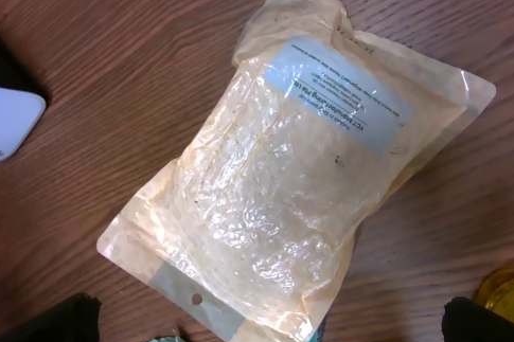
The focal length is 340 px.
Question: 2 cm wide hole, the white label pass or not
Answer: no

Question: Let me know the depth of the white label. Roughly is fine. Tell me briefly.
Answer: Somewhere near 18 cm.

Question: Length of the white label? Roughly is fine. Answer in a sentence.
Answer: I'd guess 8 cm.

